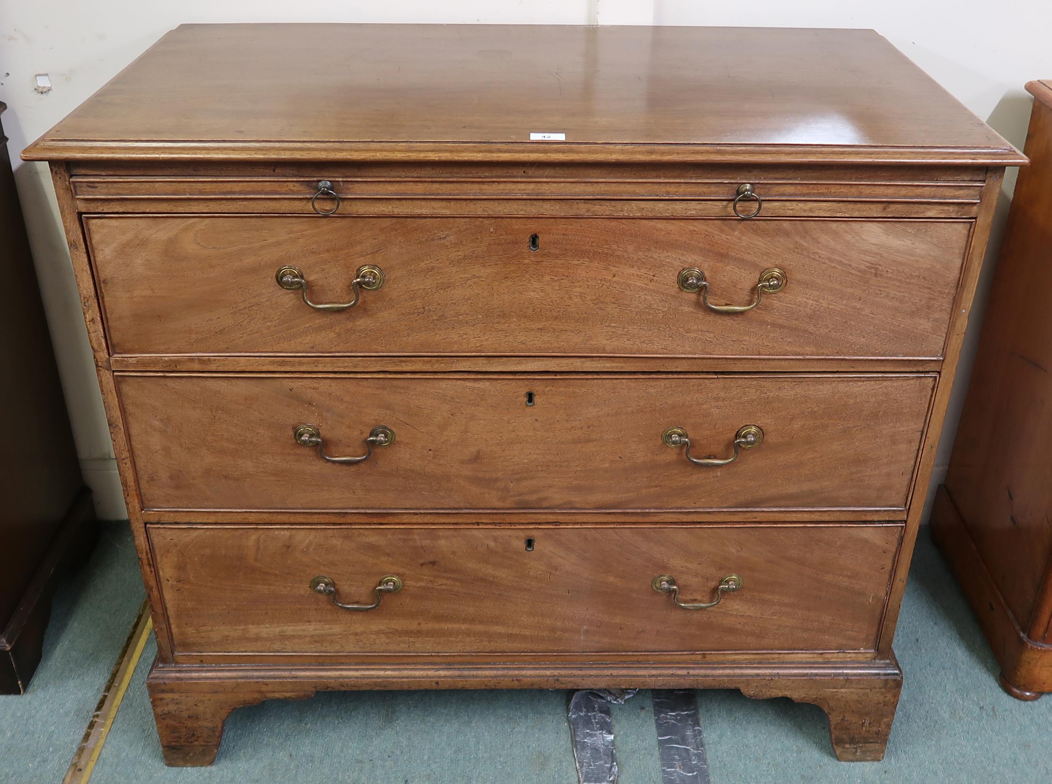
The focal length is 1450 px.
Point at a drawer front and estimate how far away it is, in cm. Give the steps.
Location: (532, 285)
Edges: (103, 285), (955, 285)
Size in the image = 955 - 103 = 852 px
True size ≈ 88.8 cm
Depth = focal length * true size / size in the image = 1450 * 88.8 / 852 = 151.1 cm
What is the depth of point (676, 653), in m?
1.753
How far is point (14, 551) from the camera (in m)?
1.871
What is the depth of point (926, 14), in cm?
185.7
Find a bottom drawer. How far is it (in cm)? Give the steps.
Location: (523, 586)
Edges: (165, 591), (886, 586)
Size in the image = sqrt((886 - 165)^2 + (591 - 586)^2) = 721 px
True size ≈ 84.3 cm
Depth = focal length * true size / size in the image = 1450 * 84.3 / 721 = 169.5 cm
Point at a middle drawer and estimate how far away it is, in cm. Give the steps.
Location: (527, 443)
Edges: (129, 437), (918, 443)
Size in the image = sqrt((918 - 129)^2 + (443 - 437)^2) = 789 px
True size ≈ 87.0 cm
Depth = focal length * true size / size in the image = 1450 * 87.0 / 789 = 159.9 cm
